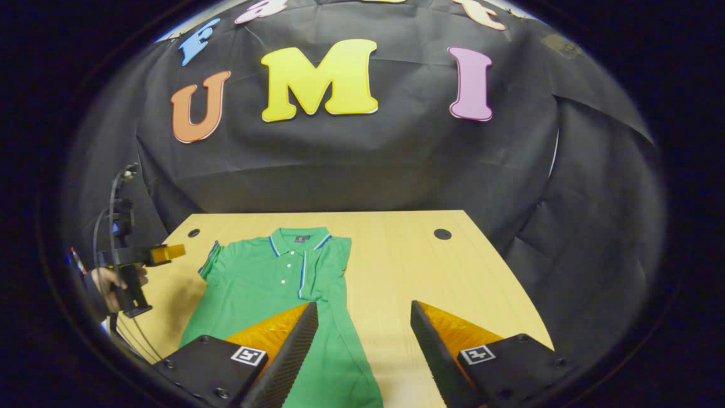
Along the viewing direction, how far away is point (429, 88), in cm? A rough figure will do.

~49 cm

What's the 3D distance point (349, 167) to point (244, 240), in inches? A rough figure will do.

~16 in

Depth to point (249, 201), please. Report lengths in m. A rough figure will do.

~0.66 m

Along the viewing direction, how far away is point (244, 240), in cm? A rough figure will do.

~52 cm

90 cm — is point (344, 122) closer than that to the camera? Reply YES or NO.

YES

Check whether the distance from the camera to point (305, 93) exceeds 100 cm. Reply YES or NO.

NO

